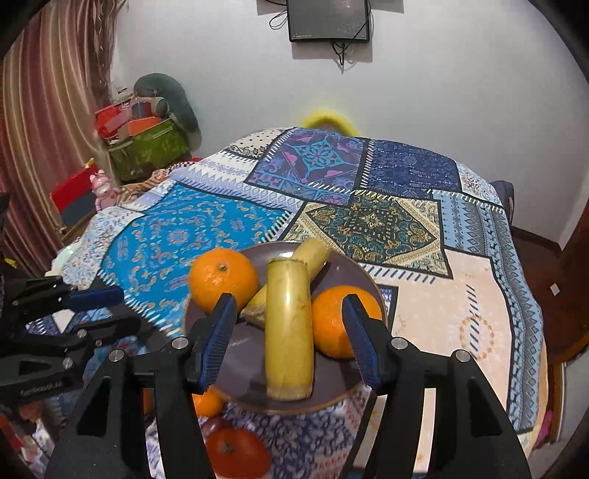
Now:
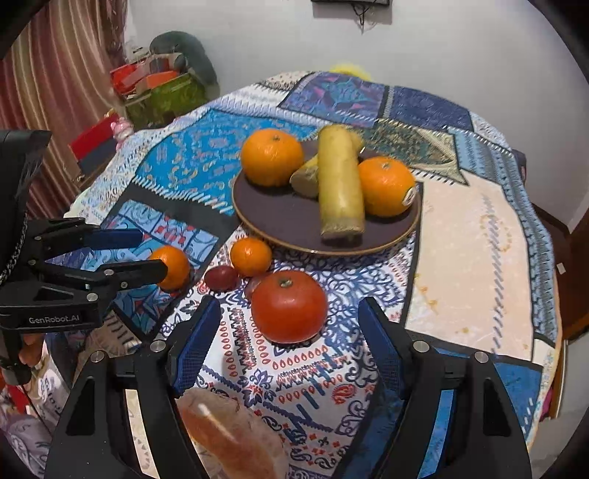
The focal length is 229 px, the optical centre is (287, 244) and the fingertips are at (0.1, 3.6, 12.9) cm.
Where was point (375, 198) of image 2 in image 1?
[329, 347]
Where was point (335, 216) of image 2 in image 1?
[277, 385]
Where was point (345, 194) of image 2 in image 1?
[289, 359]
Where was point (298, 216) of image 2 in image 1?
[249, 356]
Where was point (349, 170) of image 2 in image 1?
[297, 325]
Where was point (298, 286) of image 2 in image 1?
[240, 452]
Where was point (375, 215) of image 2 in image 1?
[331, 357]
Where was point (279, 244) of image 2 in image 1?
[228, 398]
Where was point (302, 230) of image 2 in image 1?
[253, 372]
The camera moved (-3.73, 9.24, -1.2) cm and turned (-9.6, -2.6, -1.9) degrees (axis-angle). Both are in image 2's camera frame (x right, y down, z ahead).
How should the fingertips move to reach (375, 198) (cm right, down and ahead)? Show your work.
In image 1: (329, 347)
Lens distortion: too large to triangulate
Depth ≈ 18.5 cm
Right of the camera ≈ 7.6 cm
Down from the camera ≈ -3.9 cm
Offset = (right, down, depth) - fingertips = (7.6, -3.9, 18.5) - (0.1, 3.6, 12.9) = (7.5, -7.5, 5.6) cm
Between the fingers? no
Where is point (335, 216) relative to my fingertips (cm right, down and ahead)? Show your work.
In image 1: (277, 385)
Lens distortion: too large to triangulate
Depth ≈ 16.0 cm
Right of the camera = (x - centre x) × depth / focal length = (335 - 287) × 16.0 / 229 = 3.4 cm
Down from the camera = (y - centre y) × depth / focal length = (216 - 244) × 16.0 / 229 = -2.0 cm
Offset = (right, down, depth) - fingertips = (3.4, -2.0, 16.0) - (0.1, 3.6, 12.9) = (3.3, -5.6, 3.1) cm
Between the fingers? no
